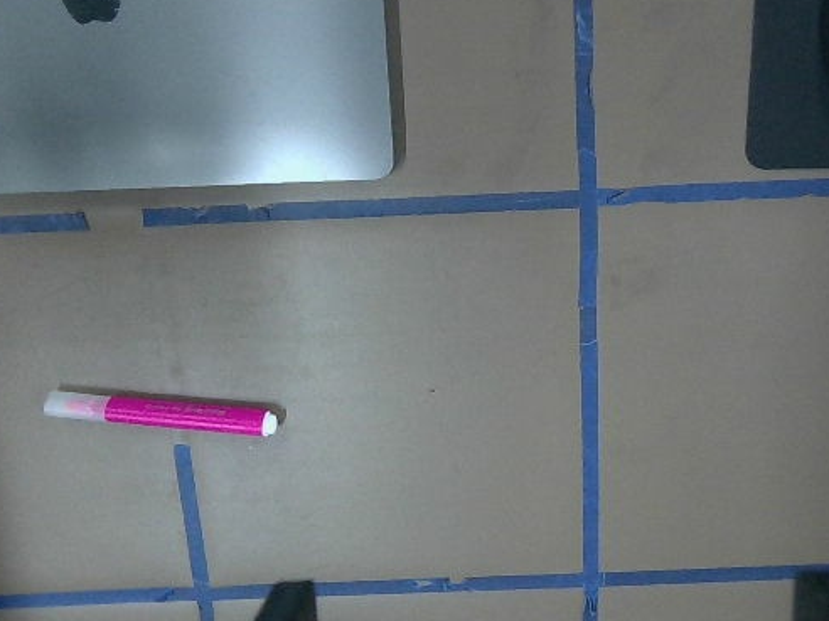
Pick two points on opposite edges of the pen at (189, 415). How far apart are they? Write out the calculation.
Actual size ≈ 13.7 cm
Endpoints: (46, 402), (276, 423)
Size in pixels = √((276 - 46)² + (423 - 402)²) = 231 px
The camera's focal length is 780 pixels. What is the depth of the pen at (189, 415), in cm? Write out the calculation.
Depth = focal length × actual size / size in pixels = 780 × 13.7 / 231 = 46.3 cm
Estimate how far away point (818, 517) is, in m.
0.48
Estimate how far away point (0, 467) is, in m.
0.47
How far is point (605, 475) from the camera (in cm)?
47.5
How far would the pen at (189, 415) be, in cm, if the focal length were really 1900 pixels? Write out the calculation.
Depth = focal length × actual size / size in pixels = 1900 × 13.7 / 231 = 112.7 cm
